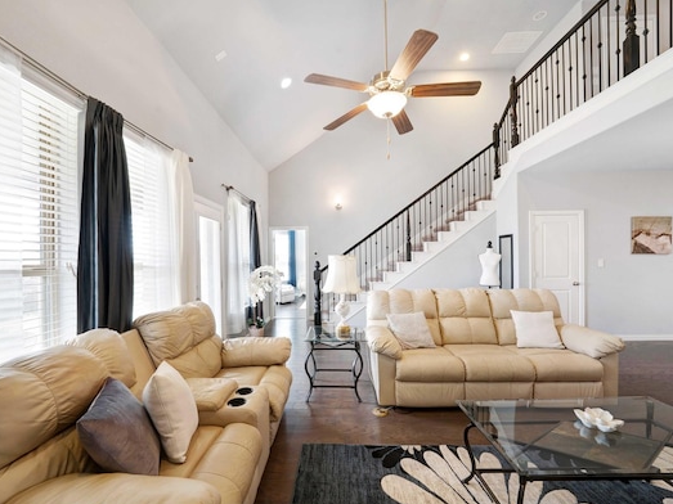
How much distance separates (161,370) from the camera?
62.2 inches

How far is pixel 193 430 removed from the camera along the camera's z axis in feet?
5.13

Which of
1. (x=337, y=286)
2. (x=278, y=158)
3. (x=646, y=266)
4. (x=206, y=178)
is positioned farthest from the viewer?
(x=278, y=158)

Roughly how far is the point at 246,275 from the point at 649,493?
5.02 meters

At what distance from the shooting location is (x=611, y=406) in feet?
7.06

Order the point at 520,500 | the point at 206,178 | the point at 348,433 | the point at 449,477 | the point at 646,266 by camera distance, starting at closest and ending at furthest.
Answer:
the point at 520,500, the point at 449,477, the point at 348,433, the point at 206,178, the point at 646,266

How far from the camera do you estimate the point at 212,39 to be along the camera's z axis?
3157mm

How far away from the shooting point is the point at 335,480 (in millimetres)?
1963

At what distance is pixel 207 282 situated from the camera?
166 inches

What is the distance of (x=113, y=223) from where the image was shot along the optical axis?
209 cm

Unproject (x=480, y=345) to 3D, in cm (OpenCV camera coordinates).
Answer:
(143, 94, 332)

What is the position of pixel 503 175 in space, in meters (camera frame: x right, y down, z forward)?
(2.74, -1.25, 5.59)

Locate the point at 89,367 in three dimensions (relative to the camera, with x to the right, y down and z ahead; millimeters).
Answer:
(-1044, 488, 1330)

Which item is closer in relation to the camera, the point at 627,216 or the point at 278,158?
the point at 627,216

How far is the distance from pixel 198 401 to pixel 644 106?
4.17m

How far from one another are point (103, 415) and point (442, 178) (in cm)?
737

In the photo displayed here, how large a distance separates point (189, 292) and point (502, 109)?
7.37 meters

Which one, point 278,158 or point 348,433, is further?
point 278,158

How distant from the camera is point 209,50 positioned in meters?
3.26

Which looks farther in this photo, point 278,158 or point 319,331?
point 278,158

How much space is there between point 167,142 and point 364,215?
4.89 metres

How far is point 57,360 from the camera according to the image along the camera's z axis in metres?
1.23

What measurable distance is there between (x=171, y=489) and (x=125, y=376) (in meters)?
0.86
